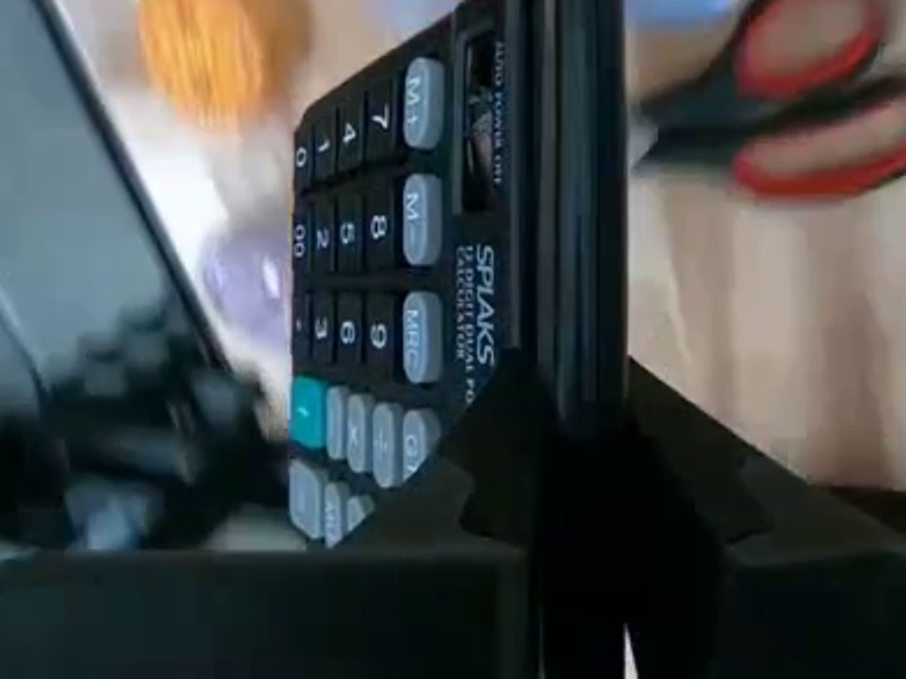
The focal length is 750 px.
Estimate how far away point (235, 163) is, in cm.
33.1
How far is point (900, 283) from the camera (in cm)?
23.9
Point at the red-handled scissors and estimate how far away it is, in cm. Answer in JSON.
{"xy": [816, 135], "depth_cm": 22.8}
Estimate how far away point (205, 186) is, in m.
0.345
